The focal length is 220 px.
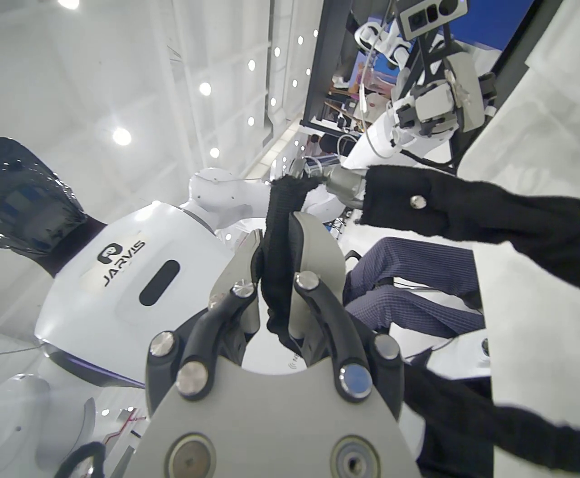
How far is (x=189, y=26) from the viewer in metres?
3.47

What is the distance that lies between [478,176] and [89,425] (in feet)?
2.47

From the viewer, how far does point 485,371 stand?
1.510ft

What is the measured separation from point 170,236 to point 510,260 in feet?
1.50

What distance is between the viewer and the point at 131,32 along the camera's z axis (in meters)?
2.86

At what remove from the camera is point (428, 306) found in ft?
2.53

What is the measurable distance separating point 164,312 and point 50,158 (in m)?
3.87

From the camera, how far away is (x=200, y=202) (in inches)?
18.35

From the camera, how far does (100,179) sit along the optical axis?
10.942 ft

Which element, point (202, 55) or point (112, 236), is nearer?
point (112, 236)

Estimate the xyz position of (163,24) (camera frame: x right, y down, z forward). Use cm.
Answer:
(-179.3, -327.2, 315.2)

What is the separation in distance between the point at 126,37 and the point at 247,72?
2880 millimetres

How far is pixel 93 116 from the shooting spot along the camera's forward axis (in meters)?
2.94

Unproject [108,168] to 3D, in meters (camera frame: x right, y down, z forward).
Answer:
(-2.699, -1.024, 3.370)

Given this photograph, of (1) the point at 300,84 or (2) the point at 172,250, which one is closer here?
(2) the point at 172,250

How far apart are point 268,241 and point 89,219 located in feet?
1.58

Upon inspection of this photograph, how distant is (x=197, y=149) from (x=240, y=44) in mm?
2492

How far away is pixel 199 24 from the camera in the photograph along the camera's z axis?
141.23 inches

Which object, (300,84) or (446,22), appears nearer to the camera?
(446,22)

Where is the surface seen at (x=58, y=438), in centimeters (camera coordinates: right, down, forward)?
(-28.7, 26.9, 24.7)

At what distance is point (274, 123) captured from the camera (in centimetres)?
695.2

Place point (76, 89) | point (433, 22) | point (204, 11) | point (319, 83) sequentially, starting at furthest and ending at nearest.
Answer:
point (204, 11), point (76, 89), point (319, 83), point (433, 22)

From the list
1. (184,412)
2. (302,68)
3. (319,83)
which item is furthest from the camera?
(302,68)
